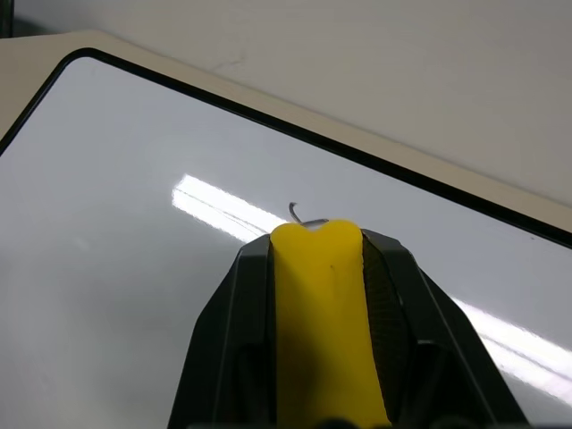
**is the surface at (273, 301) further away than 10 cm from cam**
No.

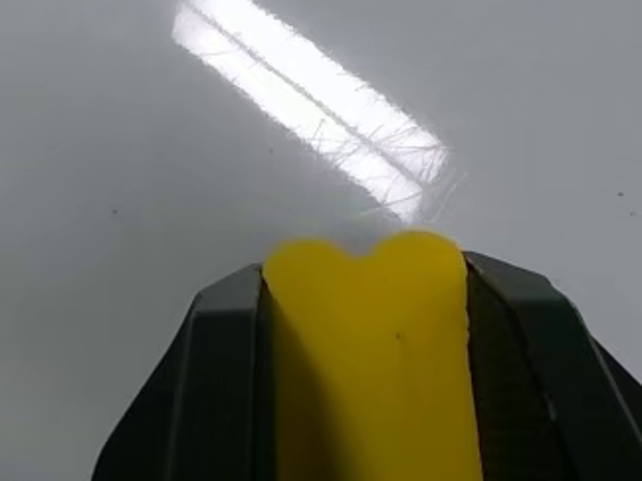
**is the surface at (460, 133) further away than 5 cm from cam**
Yes.

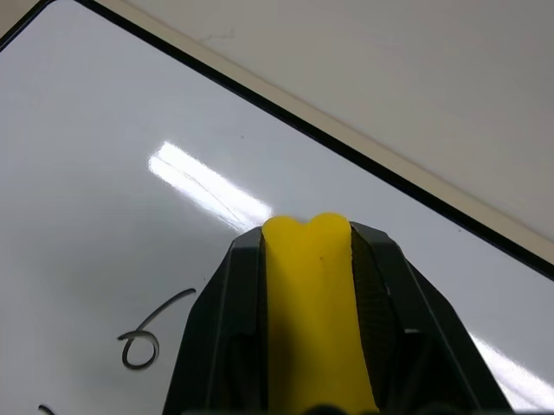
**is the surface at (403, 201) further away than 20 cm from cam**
No.

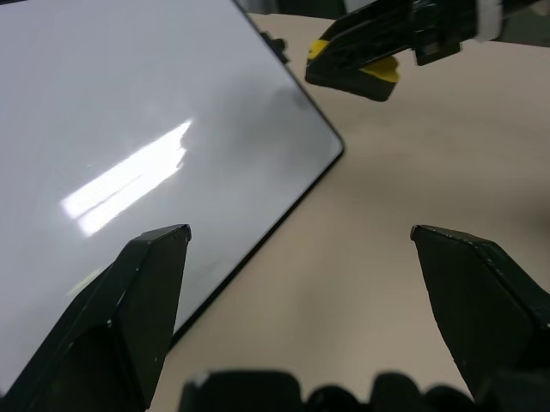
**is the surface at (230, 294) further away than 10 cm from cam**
Yes.

